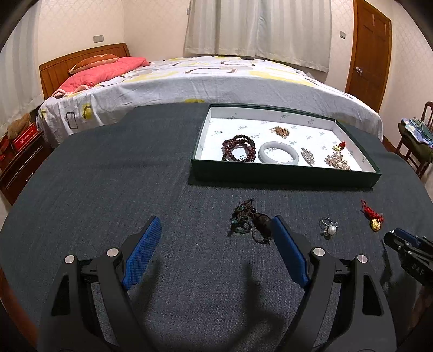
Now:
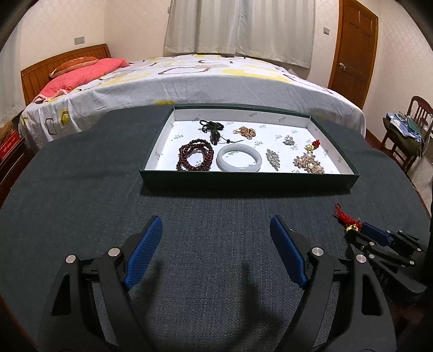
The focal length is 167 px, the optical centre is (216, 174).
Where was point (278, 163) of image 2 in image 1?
[313, 160]
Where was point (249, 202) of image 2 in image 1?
[292, 193]
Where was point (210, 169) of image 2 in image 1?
[255, 162]
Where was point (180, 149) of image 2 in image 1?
[223, 143]
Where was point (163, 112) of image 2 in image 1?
[196, 109]
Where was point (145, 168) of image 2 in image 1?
[195, 157]
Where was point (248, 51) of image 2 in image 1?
[267, 54]
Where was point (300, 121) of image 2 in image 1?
[326, 123]
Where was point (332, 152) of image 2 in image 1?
[356, 153]
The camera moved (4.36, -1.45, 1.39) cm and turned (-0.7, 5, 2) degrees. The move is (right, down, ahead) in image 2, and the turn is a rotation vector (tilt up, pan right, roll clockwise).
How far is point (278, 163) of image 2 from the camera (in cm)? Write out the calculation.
Same point in image 1: (313, 160)
Lens distortion: too large to triangulate
Depth ≈ 25.7 cm
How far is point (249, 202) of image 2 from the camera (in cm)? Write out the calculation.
Same point in image 1: (292, 193)
Lens distortion: too large to triangulate
Depth ≈ 20.3 cm
